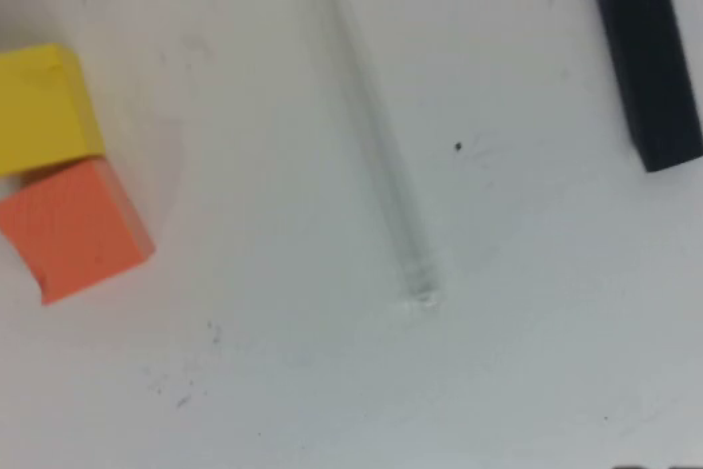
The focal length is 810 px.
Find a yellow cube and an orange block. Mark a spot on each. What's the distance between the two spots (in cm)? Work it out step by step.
Yellow cube: pixel (22, 106), depth ~ 27.5 cm
Orange block: pixel (72, 226), depth ~ 27.5 cm
Offset in the image plane ~ 4.4 cm
Depth offset = 27.5 - 27.5 = 0.0 cm
Distance = sqrt(offset in the image plane**2 + depth offset**2) = sqrt(4.4**2 + 0.0**2) = 4.4 cm
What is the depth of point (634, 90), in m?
0.310
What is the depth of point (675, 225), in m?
0.323
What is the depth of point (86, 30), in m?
0.302
